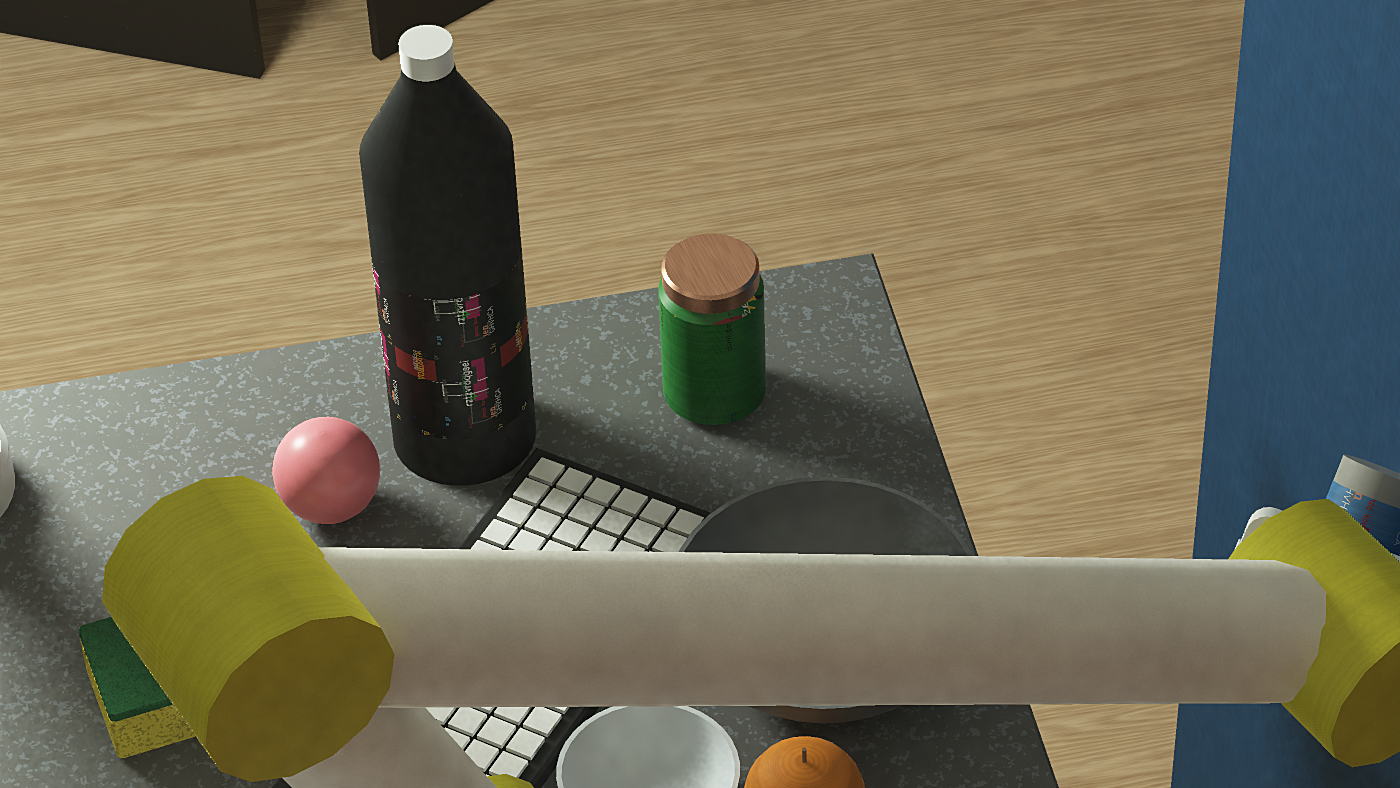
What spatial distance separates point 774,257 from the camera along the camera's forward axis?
3637 millimetres

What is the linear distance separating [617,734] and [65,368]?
4.959 ft

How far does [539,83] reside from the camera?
3.826m

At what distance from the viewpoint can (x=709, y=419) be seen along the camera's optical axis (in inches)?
92.33

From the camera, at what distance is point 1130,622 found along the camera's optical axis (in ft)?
5.809

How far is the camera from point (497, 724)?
7.116 ft

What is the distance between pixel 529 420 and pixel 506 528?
83 mm

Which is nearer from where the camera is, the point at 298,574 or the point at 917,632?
the point at 298,574

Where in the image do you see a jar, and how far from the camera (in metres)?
(712, 329), 2.291 metres

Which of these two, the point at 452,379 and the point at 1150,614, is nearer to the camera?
the point at 1150,614

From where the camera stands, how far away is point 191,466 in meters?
2.343

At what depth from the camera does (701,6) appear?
3905mm

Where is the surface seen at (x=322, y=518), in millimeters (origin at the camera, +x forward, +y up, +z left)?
(2278, -74, 224)

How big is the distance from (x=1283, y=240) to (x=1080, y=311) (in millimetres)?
1181

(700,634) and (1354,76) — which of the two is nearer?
(700,634)

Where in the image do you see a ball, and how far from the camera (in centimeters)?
[326, 470], 226.1 centimeters

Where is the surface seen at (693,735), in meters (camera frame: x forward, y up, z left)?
(2.157, -0.192, 0.004)

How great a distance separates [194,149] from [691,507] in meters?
1.590

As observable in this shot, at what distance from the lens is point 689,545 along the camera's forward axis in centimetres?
221.6
